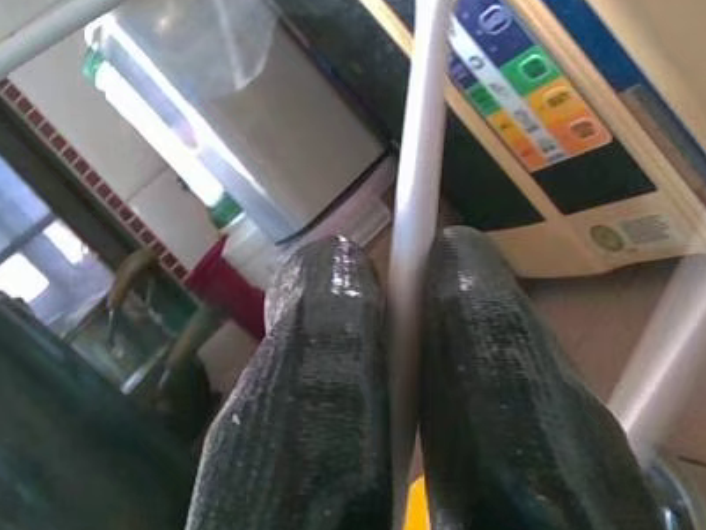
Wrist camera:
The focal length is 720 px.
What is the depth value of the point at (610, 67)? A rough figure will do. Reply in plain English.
The camera is 299mm from the point at (610, 67).

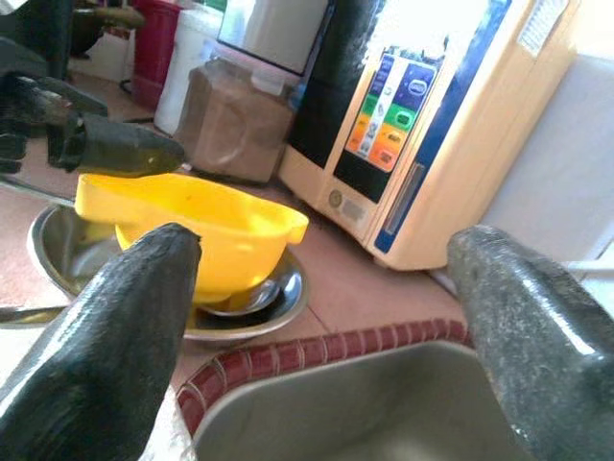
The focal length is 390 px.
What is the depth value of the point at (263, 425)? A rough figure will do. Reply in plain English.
The camera is 252mm from the point at (263, 425).

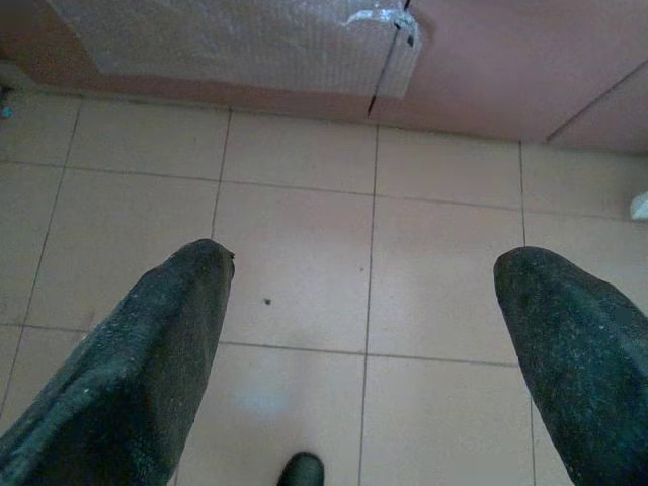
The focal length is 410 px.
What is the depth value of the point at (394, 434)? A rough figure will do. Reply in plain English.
The camera is 680mm from the point at (394, 434).

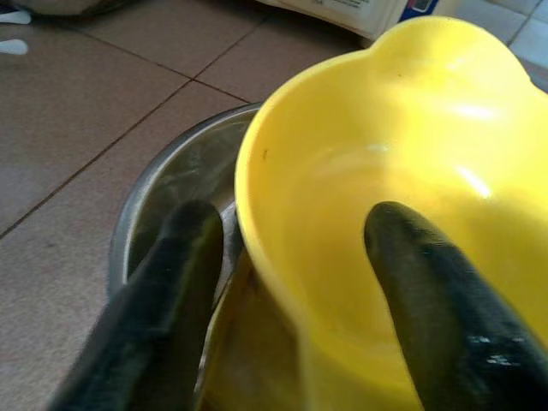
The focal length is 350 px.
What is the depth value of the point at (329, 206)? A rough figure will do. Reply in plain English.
The camera is 136mm from the point at (329, 206).

